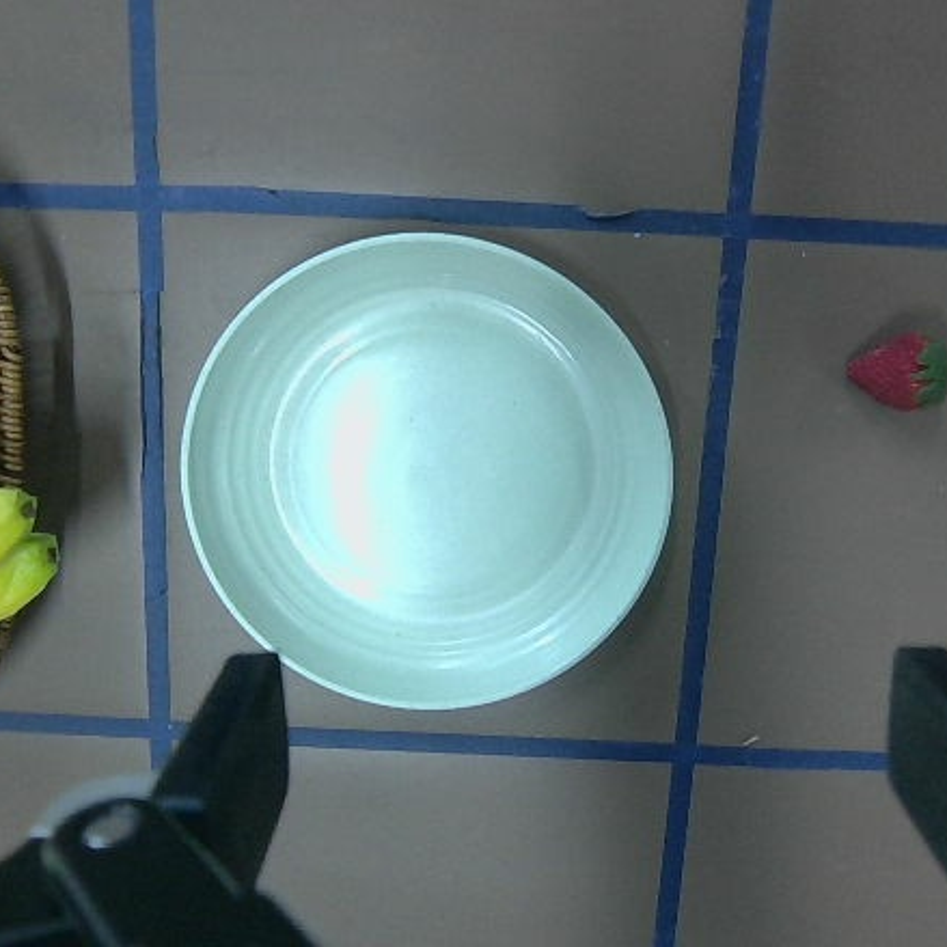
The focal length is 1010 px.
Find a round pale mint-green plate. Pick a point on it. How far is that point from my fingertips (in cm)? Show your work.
Where the fingertips would meet: pixel (586, 671), depth ≈ 15.9 cm
Round pale mint-green plate: pixel (426, 460), depth ≈ 42.3 cm
Ahead = object depth − fingertip depth = 42.3 − 15.9 = 26.4 cm
Right of the fingertips ≈ -4.8 cm
Down from the fingertips ≈ -2.4 cm
Total distance = √(ahead² + right² + down²) = √(26.4² + (-4.8)² + (-2.4)²) = 26.9 cm
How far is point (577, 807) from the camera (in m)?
0.467
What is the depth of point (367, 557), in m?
0.432
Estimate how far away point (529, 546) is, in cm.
43.1
